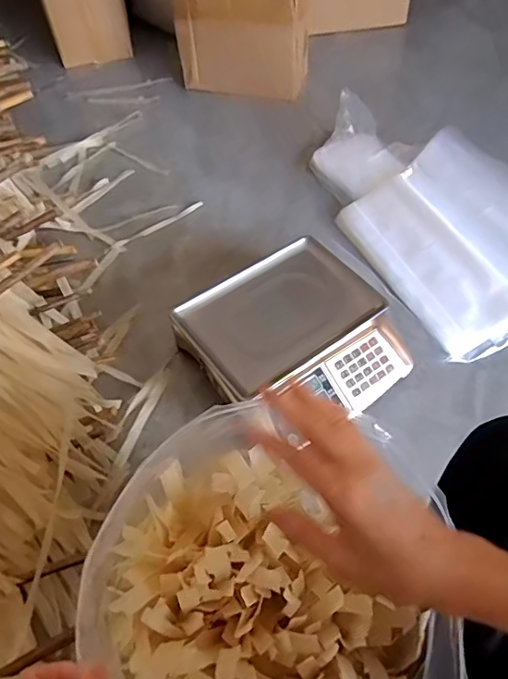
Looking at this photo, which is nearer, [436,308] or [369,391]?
[369,391]

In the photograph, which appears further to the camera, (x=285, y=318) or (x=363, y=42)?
(x=363, y=42)

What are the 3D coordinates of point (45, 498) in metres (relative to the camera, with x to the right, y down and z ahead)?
(-0.300, 0.232, 0.793)

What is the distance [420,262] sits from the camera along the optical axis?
113.0 cm

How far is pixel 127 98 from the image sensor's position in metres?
1.587

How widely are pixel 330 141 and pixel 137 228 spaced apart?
54.7cm

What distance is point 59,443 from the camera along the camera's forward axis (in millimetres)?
802

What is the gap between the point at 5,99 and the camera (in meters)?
1.137

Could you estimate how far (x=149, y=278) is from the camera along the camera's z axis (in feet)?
4.092

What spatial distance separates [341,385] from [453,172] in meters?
0.618

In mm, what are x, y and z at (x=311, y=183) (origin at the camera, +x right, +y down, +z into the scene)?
(145, -379, 1302)

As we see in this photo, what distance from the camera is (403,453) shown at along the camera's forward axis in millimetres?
898

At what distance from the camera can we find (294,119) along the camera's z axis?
4.851ft

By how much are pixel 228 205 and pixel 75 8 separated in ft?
2.450

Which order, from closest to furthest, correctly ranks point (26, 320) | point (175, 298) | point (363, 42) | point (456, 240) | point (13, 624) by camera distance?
1. point (13, 624)
2. point (26, 320)
3. point (456, 240)
4. point (175, 298)
5. point (363, 42)

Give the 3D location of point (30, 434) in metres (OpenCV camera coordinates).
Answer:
(-0.323, 0.140, 0.802)

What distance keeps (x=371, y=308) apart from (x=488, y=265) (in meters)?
0.329

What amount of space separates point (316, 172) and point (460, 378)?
0.669m

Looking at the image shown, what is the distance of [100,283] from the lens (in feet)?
3.964

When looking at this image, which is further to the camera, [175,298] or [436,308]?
[175,298]

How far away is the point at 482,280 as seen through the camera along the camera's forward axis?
108.0cm

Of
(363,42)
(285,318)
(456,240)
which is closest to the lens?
(285,318)

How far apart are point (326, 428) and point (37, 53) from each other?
2.202m
